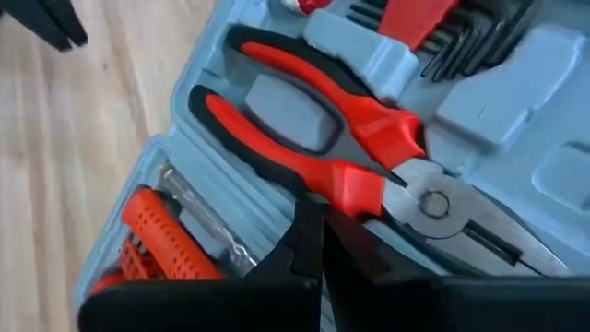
Prompt: i need the depth for the pliers located at 357,189
(A) 10.1 cm
(B) 4.8 cm
Response: A

Prompt: Which of the spot at 310,248 and the pivot located at 434,204 is at the front, depth-wise?
(A) the pivot located at 434,204
(B) the spot at 310,248
Response: B

Prompt: i need the depth for the spot at 356,171
(A) 10.1 cm
(B) 5.3 cm
(C) 2.7 cm
(D) 19.5 cm
Response: A

Prompt: Compute the depth of the spot at 347,315 in camera coordinates.
(A) 4.9 cm
(B) 7.2 cm
Response: B

Prompt: Please compute the straight-line distance between the pivot located at 434,204 and the pliers located at 357,189.
(A) 4.4 cm
(B) 2.4 cm
Response: B

